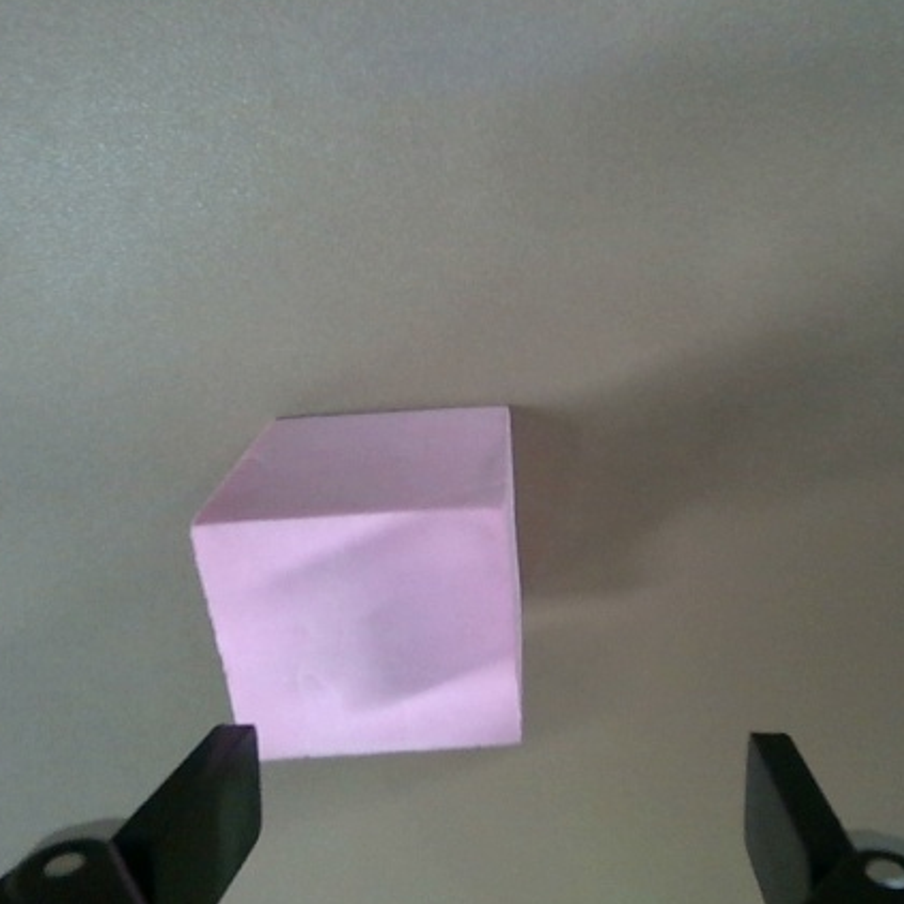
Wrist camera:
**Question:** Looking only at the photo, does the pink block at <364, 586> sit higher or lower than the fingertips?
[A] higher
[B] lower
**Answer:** [A]

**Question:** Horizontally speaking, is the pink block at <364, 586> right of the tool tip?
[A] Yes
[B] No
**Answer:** [B]

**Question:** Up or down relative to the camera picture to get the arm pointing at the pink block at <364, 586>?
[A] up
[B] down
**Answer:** [A]

